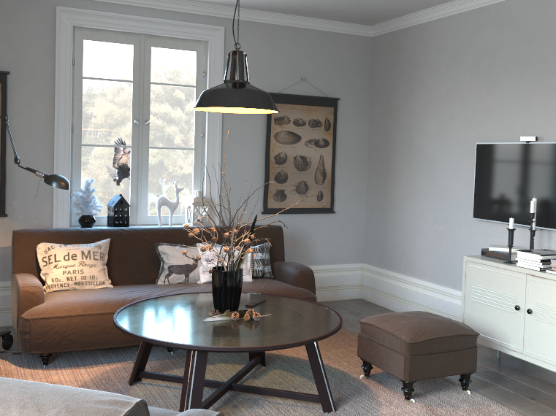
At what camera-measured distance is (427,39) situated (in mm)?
5700

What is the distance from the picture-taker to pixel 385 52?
20.6 ft

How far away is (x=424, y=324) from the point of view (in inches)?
153

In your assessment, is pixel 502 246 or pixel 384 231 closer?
pixel 502 246

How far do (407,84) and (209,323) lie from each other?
133 inches

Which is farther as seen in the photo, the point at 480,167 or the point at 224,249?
the point at 480,167

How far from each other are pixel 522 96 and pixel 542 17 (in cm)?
57

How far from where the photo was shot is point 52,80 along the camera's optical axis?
5201 millimetres

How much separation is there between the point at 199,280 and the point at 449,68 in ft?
8.93

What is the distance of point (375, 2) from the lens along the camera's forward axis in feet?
17.7

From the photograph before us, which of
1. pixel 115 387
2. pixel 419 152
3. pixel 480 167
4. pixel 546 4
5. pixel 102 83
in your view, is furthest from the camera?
pixel 419 152

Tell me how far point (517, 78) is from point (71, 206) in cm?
368

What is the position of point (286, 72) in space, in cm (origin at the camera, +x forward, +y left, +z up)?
(610, -8, 128)

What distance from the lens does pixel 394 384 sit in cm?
404

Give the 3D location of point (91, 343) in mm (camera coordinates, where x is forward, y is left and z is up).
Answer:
(4178, 1191, -866)

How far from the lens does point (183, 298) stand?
4167 mm

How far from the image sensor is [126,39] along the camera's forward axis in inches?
215

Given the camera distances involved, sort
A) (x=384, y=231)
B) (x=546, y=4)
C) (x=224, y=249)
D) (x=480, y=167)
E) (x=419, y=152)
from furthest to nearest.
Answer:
(x=384, y=231) → (x=419, y=152) → (x=480, y=167) → (x=546, y=4) → (x=224, y=249)

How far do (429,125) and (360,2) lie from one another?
48.2 inches

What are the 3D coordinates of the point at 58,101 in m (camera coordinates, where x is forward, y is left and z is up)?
(5.20, 1.77, 0.86)

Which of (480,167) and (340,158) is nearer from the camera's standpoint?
(480,167)

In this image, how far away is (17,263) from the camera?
4.62 meters

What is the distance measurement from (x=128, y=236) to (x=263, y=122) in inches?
70.3
